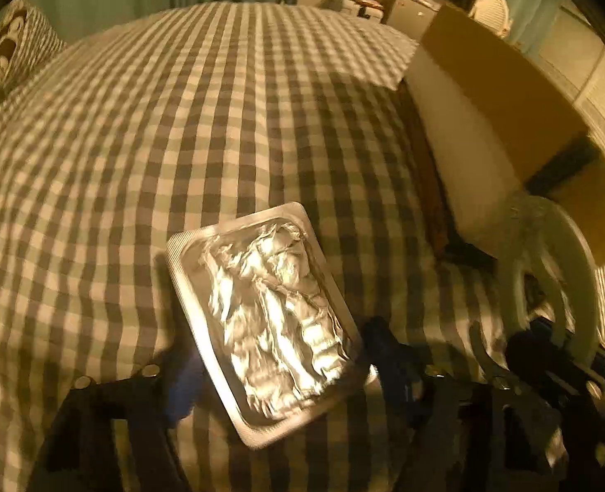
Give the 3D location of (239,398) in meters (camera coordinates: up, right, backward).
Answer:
(-0.059, -0.024, -0.083)

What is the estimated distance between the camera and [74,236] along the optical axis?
0.343 feet

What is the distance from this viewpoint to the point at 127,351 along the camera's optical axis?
9.0 cm

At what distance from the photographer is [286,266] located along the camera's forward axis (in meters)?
0.11

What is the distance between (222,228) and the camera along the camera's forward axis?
103 millimetres

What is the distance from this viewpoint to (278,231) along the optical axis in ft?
0.36

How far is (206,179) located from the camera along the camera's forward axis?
12.7 cm

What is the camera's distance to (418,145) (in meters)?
0.15

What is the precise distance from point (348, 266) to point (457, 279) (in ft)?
0.21

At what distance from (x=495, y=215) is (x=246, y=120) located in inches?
6.03

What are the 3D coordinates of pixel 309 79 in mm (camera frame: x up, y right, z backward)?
(141, 7, -182)

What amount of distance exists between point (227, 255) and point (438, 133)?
0.14 meters

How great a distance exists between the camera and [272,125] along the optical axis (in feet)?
0.51

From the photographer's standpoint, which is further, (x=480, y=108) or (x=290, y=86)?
(x=290, y=86)

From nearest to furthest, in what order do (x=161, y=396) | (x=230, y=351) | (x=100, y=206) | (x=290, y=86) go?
(x=161, y=396) → (x=230, y=351) → (x=100, y=206) → (x=290, y=86)

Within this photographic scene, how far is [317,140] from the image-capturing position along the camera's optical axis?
0.502 ft

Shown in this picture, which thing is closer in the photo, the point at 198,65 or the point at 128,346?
the point at 128,346

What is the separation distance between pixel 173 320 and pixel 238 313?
0.04 meters

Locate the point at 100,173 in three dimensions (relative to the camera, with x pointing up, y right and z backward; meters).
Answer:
(0.047, -0.126, -0.118)

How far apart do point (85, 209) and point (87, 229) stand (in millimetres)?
14

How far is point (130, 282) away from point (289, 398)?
0.09 m

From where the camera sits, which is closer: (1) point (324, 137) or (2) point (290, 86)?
(1) point (324, 137)

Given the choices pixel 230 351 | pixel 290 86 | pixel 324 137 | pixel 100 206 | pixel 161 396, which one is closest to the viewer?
pixel 161 396
